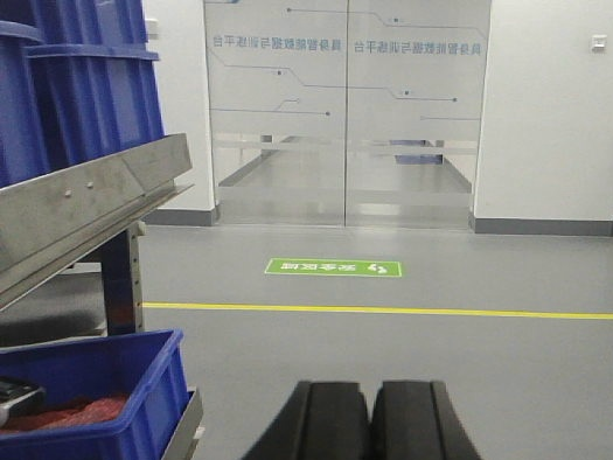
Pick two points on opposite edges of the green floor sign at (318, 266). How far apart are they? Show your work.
Physical size ≈ 74.6 cm
Endpoints: (268, 265), (401, 269)
Apparent size = √((401 − 268)² + (269 − 265)²) = 133 px
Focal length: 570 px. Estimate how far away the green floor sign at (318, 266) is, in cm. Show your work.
Depth = focal length × physical size ÷ apparent size = 570 × 74.6 ÷ 133 = 319.7 cm
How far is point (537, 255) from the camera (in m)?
3.533
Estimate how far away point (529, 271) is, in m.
3.228
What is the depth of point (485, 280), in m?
3.058
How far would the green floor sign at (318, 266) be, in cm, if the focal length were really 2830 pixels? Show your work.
Depth = focal length × physical size ÷ apparent size = 2830 × 74.6 ÷ 133 = 1587.4 cm
